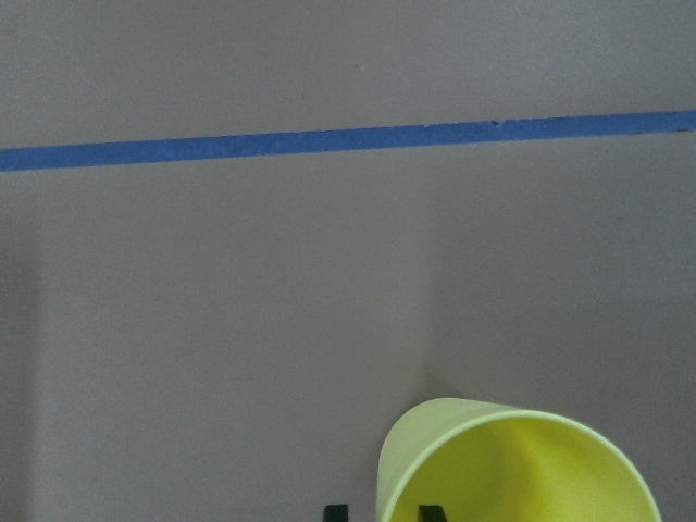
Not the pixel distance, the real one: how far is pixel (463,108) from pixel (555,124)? 4.2 cm
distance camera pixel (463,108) 22.7 cm
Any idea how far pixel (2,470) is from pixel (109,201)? 11.7 cm
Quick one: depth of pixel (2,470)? 20.2 cm
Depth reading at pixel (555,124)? 22.9 cm
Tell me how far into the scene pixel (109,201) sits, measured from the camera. 21.4 cm
